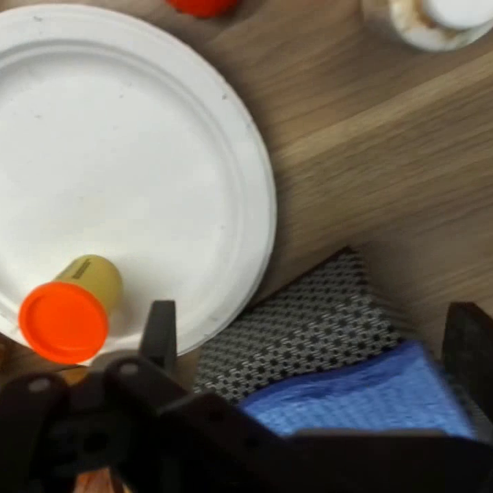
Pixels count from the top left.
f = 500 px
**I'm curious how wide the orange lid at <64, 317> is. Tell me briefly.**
The orange lid at <64, 317> has a width of 4.9 centimeters.

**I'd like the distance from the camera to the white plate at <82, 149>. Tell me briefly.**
Seen from the camera, the white plate at <82, 149> lies at a depth of 29.1 centimeters.

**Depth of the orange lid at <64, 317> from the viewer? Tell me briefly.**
In camera coordinates, the orange lid at <64, 317> has a depth of 27.7 centimeters.

